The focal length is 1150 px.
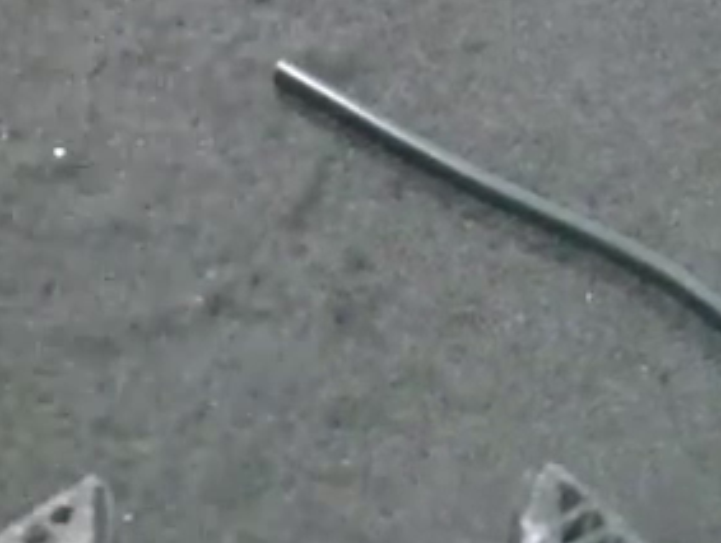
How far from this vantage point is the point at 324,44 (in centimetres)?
18.8

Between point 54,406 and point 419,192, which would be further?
point 419,192

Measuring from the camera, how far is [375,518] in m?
0.157

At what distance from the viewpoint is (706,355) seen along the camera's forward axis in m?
0.174

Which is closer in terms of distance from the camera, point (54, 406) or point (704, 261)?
point (54, 406)

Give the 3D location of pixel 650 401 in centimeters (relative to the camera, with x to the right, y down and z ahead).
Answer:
(4.1, 1.9, 17.0)

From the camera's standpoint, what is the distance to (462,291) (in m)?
0.173

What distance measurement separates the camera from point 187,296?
0.167 m

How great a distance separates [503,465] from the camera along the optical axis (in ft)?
0.534

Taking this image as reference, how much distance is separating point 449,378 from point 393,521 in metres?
0.023

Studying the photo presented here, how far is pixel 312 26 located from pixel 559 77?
0.130 feet

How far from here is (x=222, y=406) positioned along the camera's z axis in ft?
0.528

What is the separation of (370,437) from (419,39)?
0.219 ft

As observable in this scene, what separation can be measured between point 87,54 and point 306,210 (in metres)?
0.043

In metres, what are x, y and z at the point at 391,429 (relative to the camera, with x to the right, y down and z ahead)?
(0.004, 0.022, 0.163)

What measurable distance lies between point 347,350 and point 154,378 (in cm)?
2.8

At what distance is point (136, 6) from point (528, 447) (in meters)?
0.092

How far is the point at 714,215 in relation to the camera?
184 millimetres

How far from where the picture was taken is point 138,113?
17.8 centimetres

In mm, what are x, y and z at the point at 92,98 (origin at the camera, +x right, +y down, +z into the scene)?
(-41, -27, 179)

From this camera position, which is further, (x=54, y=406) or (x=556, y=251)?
(x=556, y=251)
